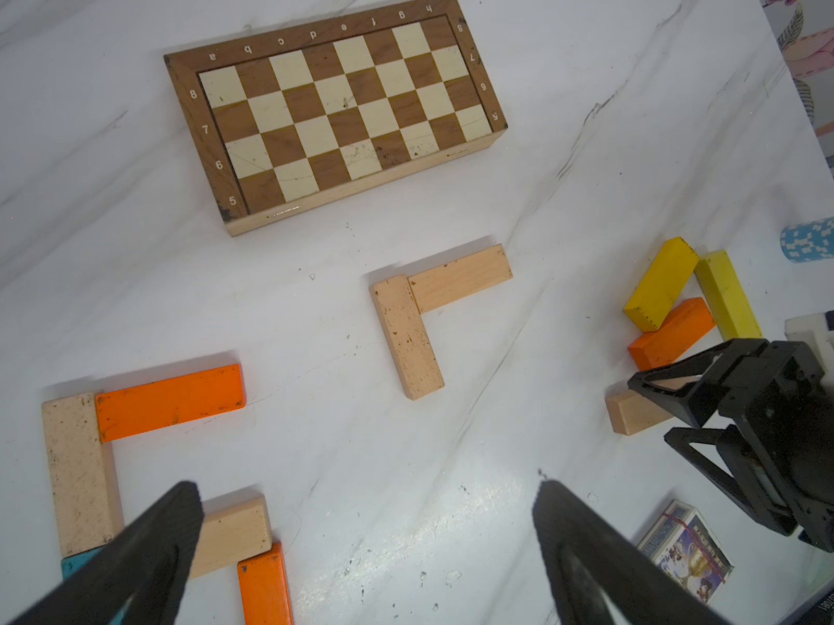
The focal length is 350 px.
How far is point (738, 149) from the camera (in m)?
0.386
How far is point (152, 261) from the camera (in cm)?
25.5
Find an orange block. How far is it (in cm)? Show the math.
Location: (188, 398)
Opposite edges: (165, 380), (175, 424)
Apparent size = √((175 − 165)² + (424 − 380)²) = 45 px
Real size ≈ 2.8 cm
Depth = focal length × real size ÷ apparent size = 350 × 2.8 ÷ 45 = 21.8 cm
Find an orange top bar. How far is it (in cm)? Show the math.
Location: (261, 571)
Opposite edges: (240, 590), (286, 583)
Apparent size = √((286 − 240)² + (590 − 583)²) = 47 px
Real size ≈ 2.9 cm
Depth = focal length × real size ÷ apparent size = 350 × 2.9 ÷ 47 = 21.6 cm
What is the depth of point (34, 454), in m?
0.227
